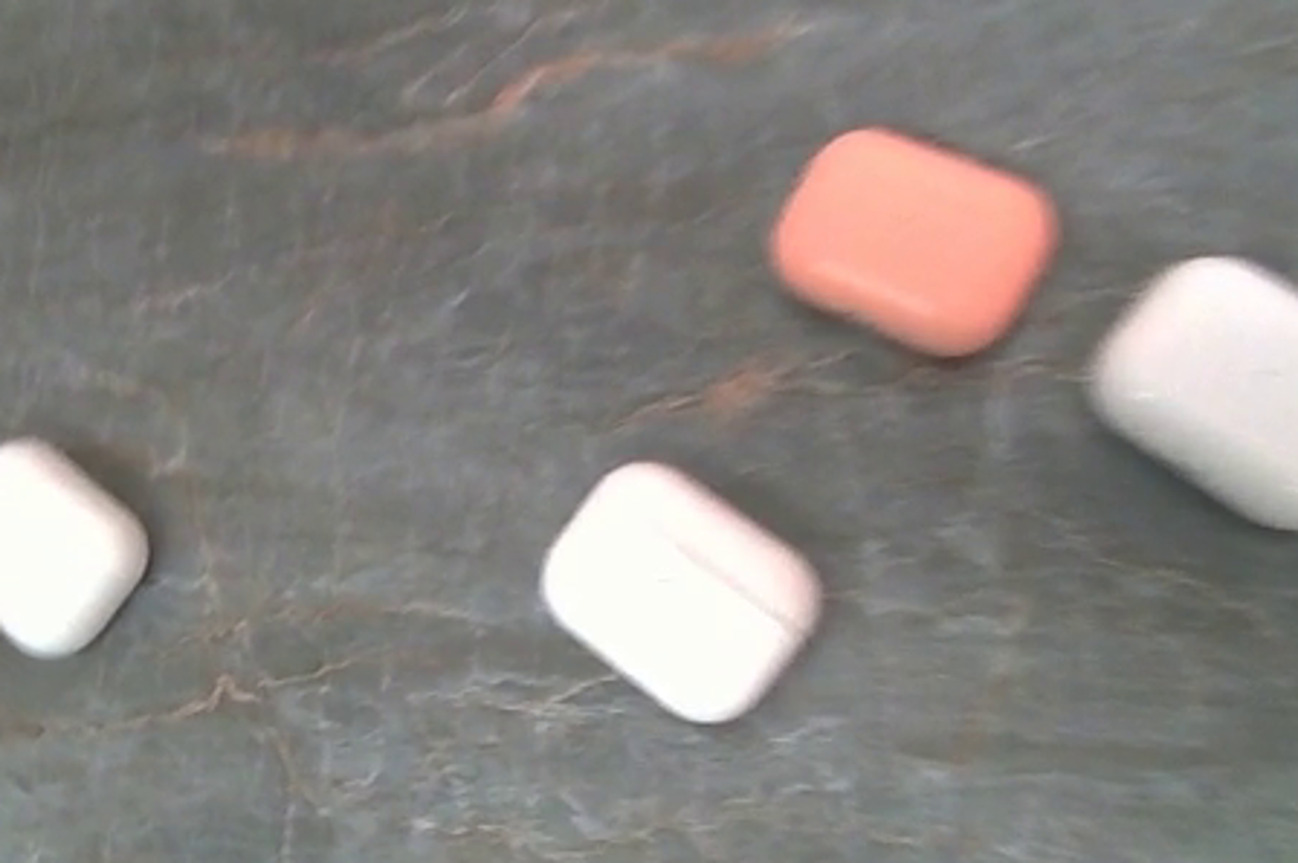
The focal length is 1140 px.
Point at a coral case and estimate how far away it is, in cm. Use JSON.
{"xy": [917, 238], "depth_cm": 25.9}
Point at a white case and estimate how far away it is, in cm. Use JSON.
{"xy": [685, 586], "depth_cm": 25.0}
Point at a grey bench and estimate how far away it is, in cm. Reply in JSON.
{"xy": [230, 143], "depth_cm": 34.0}
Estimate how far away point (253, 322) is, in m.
0.321
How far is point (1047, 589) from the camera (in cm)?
25.0
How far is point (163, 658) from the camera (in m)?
0.300
